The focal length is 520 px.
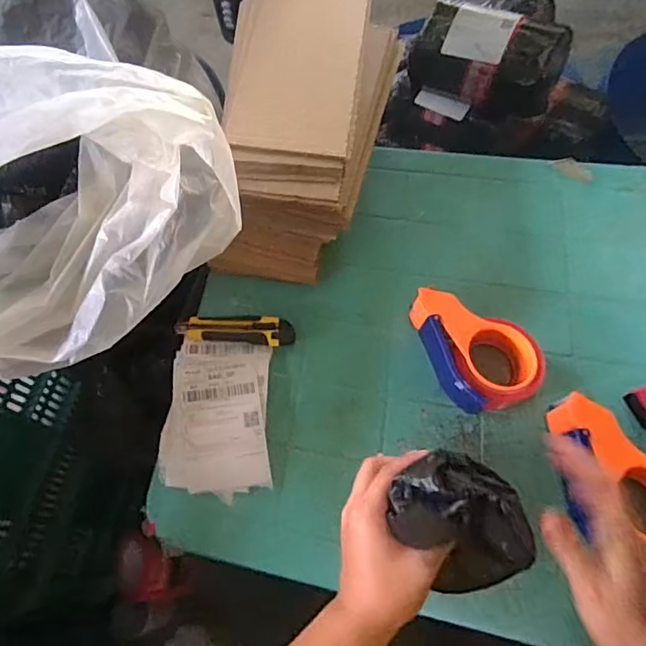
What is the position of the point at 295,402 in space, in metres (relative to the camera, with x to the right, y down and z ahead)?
(-0.039, 0.097, 0.687)

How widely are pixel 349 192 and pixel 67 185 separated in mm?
341

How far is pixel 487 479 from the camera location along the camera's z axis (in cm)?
48.3

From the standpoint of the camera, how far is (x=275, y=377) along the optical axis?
69.1 cm

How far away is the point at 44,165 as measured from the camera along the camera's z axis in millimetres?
496

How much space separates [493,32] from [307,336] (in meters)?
0.62

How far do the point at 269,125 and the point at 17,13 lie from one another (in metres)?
0.38

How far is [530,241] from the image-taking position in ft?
2.57

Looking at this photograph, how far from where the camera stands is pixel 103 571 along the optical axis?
0.92m

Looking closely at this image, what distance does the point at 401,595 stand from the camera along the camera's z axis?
43.6 centimetres

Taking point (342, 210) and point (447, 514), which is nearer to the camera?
point (447, 514)

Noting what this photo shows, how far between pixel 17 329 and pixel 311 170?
14.62 inches

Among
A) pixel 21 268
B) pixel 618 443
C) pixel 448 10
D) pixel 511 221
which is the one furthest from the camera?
pixel 448 10

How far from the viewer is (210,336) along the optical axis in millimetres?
701

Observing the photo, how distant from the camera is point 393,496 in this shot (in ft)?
1.50

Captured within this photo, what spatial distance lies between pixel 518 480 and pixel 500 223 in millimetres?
345

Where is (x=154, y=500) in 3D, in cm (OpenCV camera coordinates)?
(-20.5, 20.9, 63.2)

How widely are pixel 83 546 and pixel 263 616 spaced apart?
55.5 centimetres

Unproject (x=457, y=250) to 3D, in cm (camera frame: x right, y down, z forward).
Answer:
(18.9, -11.0, 77.9)

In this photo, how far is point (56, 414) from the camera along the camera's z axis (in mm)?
678

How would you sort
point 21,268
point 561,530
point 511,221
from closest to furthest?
1. point 561,530
2. point 21,268
3. point 511,221

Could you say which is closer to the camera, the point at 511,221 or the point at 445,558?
the point at 445,558
